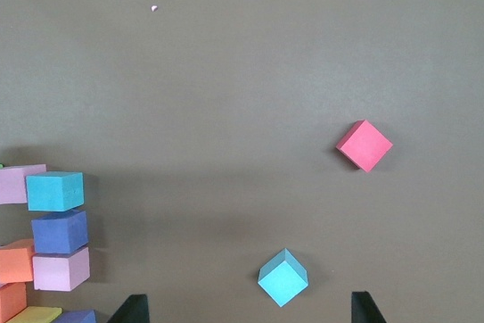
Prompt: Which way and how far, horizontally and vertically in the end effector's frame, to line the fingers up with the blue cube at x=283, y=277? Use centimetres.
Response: 2.9 centimetres to the right, then 16.2 centimetres down.

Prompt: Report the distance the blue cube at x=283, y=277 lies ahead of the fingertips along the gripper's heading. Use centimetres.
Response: 39.0 centimetres.

